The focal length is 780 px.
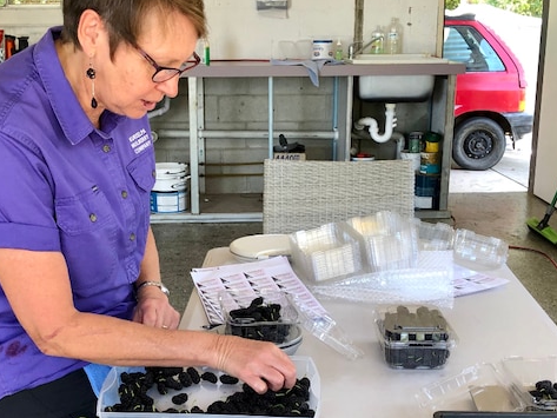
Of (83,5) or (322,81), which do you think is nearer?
(83,5)

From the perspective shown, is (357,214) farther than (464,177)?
No

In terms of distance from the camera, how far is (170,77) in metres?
1.30

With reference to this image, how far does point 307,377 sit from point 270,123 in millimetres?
4204

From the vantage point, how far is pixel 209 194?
19.6ft

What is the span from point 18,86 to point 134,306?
1.74 ft

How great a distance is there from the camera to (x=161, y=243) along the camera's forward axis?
4784 millimetres

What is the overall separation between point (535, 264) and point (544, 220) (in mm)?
584

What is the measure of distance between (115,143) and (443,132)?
13.9ft

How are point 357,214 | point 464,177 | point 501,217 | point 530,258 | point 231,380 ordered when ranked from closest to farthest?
1. point 231,380
2. point 357,214
3. point 530,258
4. point 501,217
5. point 464,177

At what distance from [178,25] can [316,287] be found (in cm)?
68

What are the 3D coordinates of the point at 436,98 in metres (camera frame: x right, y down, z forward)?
(1.12, -0.79, 5.67)

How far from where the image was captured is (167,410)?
3.55 feet

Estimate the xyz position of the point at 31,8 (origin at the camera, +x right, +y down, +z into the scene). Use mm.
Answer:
(-1773, -1430, 5697)

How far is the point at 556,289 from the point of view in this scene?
3.93 meters

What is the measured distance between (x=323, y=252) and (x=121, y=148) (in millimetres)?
503

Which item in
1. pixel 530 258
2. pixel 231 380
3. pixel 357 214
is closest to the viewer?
pixel 231 380

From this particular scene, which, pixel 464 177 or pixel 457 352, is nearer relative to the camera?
pixel 457 352

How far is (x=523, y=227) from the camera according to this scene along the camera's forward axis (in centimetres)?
512

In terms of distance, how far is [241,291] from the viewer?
1.64 meters

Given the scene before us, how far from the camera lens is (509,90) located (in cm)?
691

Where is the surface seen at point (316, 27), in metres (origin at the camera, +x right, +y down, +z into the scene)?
(0.27, -1.29, 5.71)

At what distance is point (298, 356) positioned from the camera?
127 centimetres
